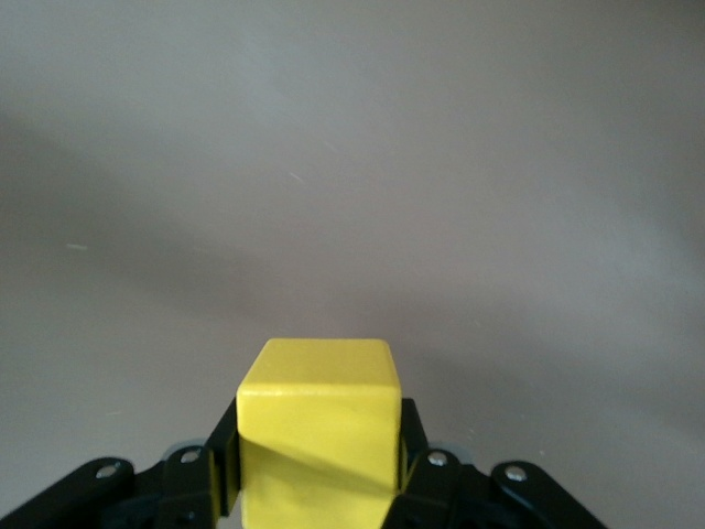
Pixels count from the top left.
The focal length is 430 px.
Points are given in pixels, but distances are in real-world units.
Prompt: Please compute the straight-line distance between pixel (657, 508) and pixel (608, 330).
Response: They're about 15.7cm apart.

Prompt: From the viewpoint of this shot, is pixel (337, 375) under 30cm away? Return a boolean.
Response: True

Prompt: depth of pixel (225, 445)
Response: The camera is 12.7cm from pixel (225, 445).

